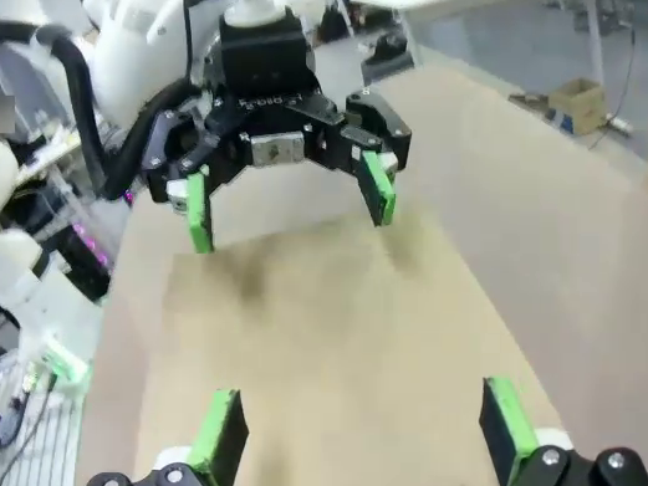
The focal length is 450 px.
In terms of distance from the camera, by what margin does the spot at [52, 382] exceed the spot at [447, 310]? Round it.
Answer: 41 cm.
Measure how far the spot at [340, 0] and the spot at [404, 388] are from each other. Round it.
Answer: About 445 cm.
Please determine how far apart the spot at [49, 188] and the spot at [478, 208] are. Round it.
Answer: Around 234 cm, point to point.
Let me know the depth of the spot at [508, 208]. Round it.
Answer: Its depth is about 41 cm.
